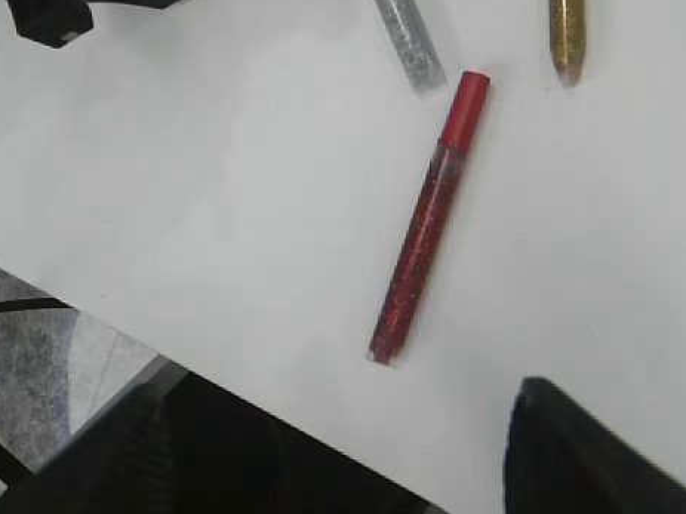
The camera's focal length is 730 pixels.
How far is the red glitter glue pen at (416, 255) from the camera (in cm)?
30.8
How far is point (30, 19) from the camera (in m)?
0.28
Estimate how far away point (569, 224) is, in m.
0.30
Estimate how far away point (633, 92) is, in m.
0.29
